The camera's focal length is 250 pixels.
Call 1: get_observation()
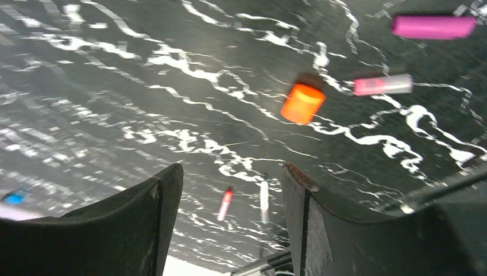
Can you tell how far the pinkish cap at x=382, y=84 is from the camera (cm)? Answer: The depth is 19.1 cm.
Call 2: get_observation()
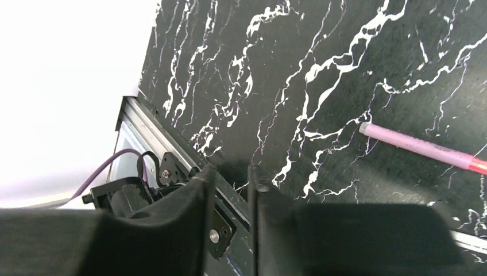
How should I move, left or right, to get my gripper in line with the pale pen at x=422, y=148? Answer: For the pale pen at x=422, y=148, it's right.
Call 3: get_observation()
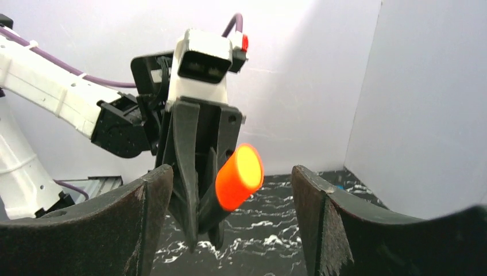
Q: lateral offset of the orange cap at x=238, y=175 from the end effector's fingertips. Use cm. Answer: Should be 0.5 cm right.
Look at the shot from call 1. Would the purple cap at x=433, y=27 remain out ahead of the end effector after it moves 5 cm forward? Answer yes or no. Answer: Yes
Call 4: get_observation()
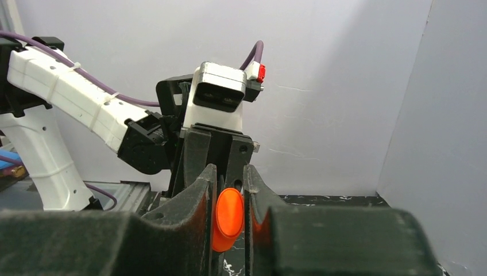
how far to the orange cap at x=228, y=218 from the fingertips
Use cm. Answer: Around 3.8 cm, I'd say.
